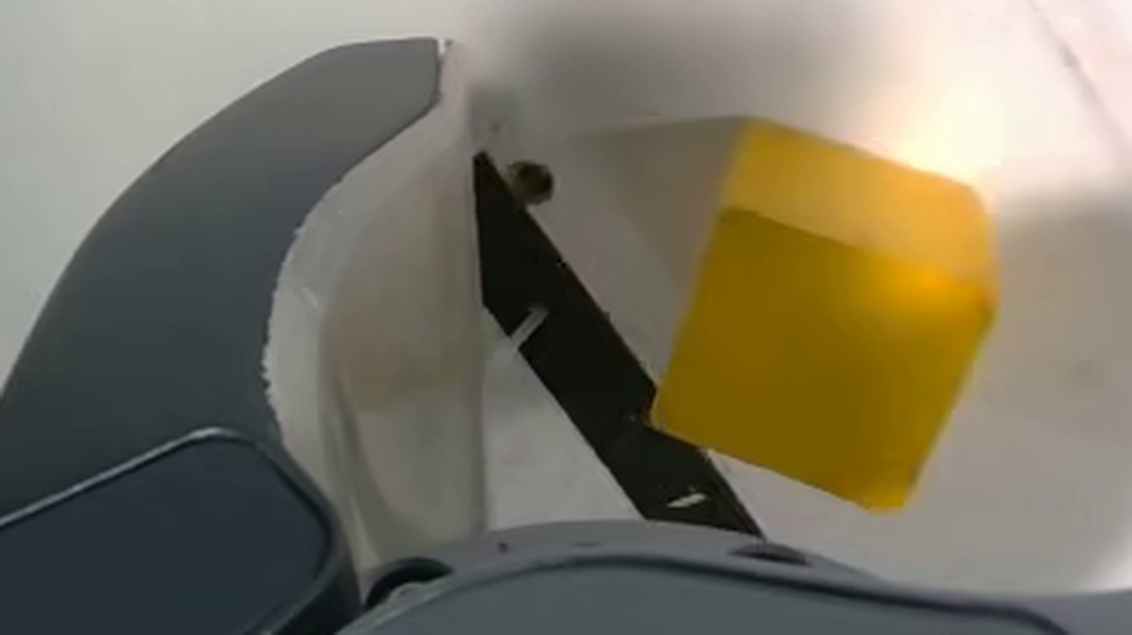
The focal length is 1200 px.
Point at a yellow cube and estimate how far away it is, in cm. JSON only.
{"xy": [846, 285], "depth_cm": 17.1}
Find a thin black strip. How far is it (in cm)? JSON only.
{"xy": [575, 349], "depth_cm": 23.5}
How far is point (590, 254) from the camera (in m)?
0.227
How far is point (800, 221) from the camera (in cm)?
17.3
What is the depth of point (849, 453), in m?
0.180
